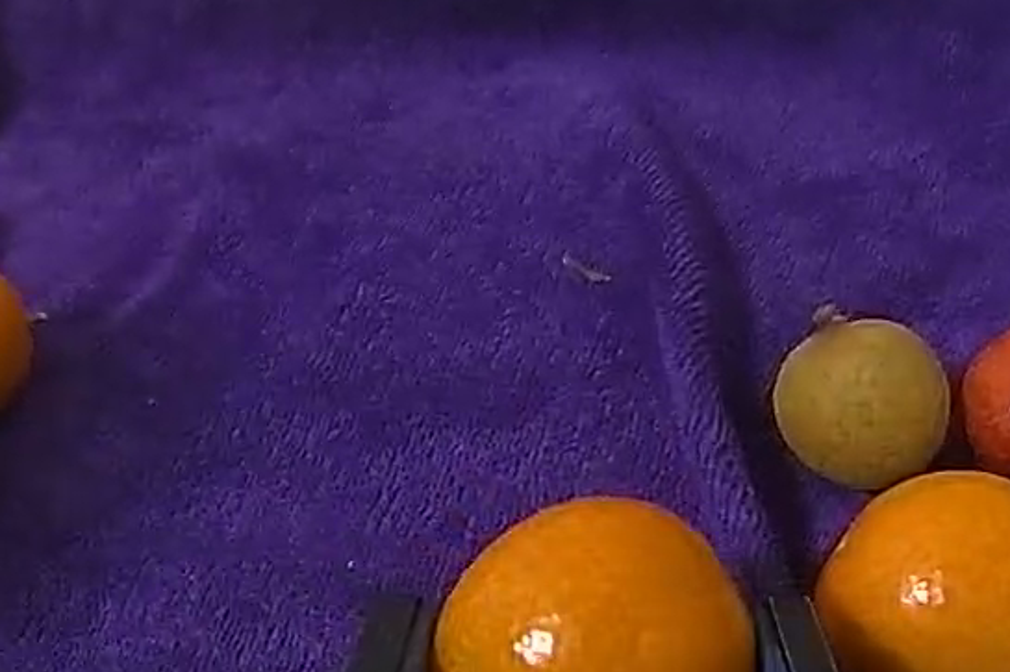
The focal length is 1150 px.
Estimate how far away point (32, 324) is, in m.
0.214
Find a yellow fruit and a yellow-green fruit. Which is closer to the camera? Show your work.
Yellow fruit: pixel (957, 597), depth ~ 12.0 cm
Yellow-green fruit: pixel (864, 395), depth ~ 15.3 cm
Compare the depths: 12.0 < 15.3
Closer to the camera: yellow fruit
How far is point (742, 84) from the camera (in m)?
0.237
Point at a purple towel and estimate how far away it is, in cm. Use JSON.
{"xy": [390, 237], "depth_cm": 21.9}
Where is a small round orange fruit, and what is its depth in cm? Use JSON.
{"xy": [595, 647], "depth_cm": 10.3}
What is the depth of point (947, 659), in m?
0.119
